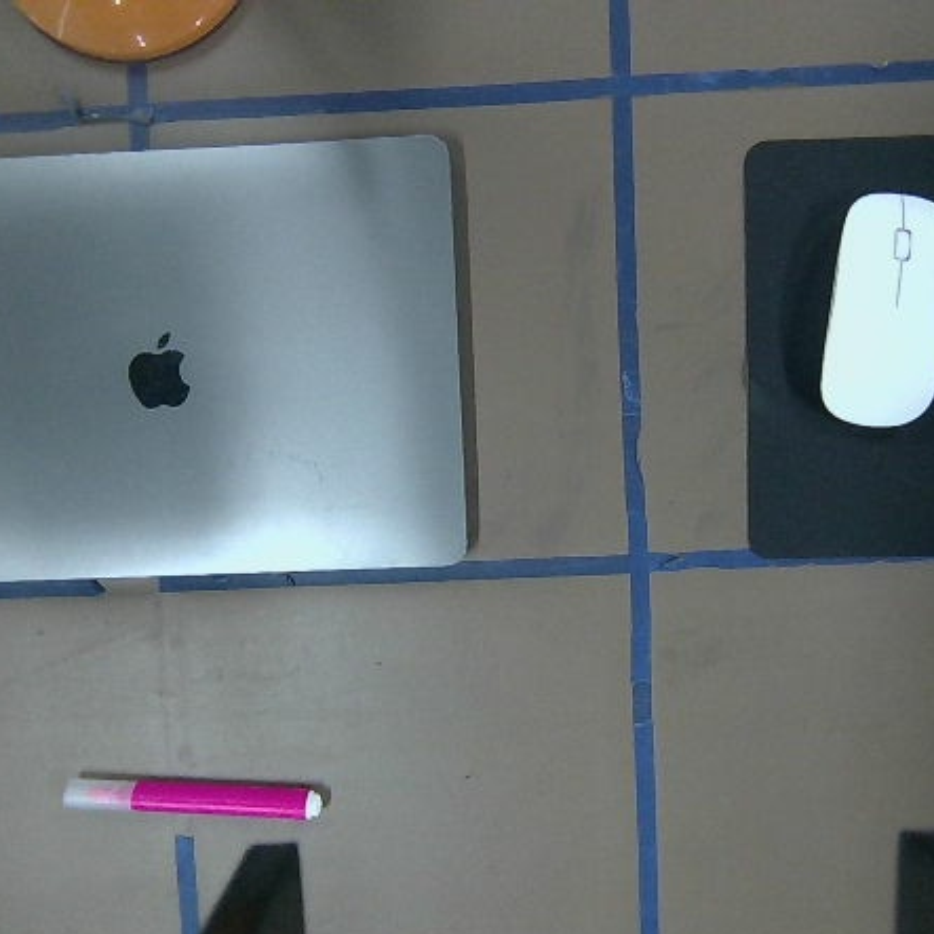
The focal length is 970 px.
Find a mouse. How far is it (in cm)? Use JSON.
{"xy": [892, 296], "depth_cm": 46.3}
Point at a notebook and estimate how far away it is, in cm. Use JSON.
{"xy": [148, 363], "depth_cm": 49.2}
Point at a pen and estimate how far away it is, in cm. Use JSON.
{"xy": [102, 795], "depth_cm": 51.2}
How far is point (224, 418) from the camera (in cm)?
49.3
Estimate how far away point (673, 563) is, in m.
0.500
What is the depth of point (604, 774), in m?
0.509
